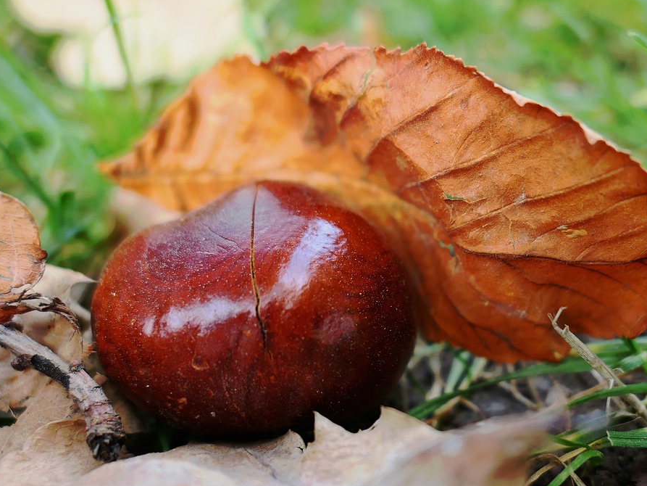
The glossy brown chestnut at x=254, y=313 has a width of 3.2 cm.
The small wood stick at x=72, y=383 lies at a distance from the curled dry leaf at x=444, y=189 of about 4.3 cm.
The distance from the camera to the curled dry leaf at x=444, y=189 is 10.5 cm.
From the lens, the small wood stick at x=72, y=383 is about 9.9 cm away.
